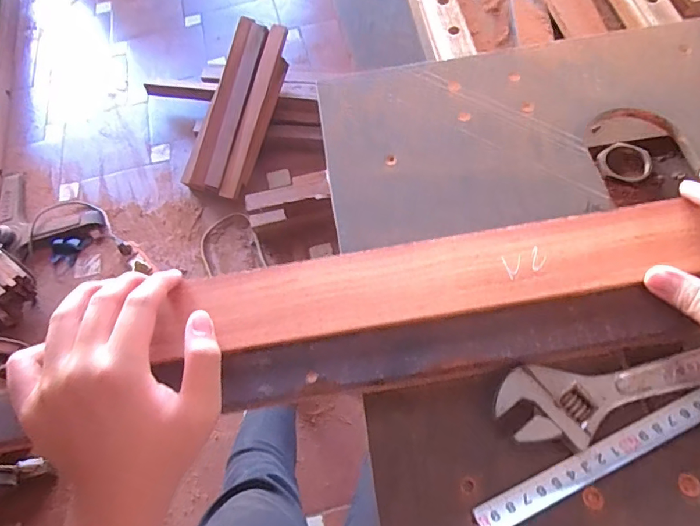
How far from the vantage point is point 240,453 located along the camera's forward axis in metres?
0.78

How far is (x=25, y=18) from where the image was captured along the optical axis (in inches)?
86.67

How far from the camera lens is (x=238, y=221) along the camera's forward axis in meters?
1.43

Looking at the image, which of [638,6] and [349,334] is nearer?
[349,334]

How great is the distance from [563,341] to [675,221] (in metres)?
0.11

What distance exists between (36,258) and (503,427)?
153.4 centimetres

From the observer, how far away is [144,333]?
0.26 metres

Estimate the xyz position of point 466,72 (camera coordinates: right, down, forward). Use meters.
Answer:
(0.107, -0.174, 0.427)

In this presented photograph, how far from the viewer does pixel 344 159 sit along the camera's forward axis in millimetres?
390

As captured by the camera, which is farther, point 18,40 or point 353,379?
point 18,40

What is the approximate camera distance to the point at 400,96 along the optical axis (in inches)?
16.39

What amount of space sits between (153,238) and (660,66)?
4.335ft

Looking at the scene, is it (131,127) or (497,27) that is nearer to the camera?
(497,27)

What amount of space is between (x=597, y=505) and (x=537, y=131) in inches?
10.87

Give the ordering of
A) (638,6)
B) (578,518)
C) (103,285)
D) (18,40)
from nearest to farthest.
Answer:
1. (578,518)
2. (103,285)
3. (638,6)
4. (18,40)

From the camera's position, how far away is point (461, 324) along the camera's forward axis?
0.949 feet

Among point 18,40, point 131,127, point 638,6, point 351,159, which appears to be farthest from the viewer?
point 18,40

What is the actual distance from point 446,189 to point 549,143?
9.5 centimetres

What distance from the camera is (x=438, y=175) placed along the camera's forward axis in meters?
0.38

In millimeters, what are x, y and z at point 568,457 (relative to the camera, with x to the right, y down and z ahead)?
(127, 113, 271)

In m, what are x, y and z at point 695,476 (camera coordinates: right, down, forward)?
(0.194, 0.120, 0.262)

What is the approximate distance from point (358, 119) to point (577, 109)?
0.19m

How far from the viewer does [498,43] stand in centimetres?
51.9
